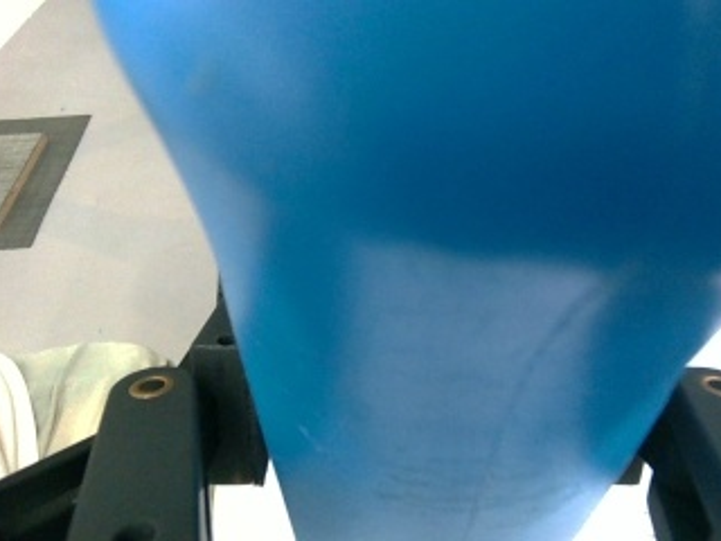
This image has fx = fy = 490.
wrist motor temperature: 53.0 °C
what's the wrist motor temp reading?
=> 53.0 °C
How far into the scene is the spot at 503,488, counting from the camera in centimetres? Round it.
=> 7
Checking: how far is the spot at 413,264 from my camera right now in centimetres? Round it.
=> 4
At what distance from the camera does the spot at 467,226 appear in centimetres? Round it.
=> 4
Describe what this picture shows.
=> A large, smooth blue object fills most of the view between black gripper parts, with pale cloth at the lower left and a light surface with a dark grey patch behind.
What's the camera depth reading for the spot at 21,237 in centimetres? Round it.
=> 122
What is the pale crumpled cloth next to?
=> The pale cloth is next to the black gripper part on the left side.
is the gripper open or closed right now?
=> Open, with the jaws apart
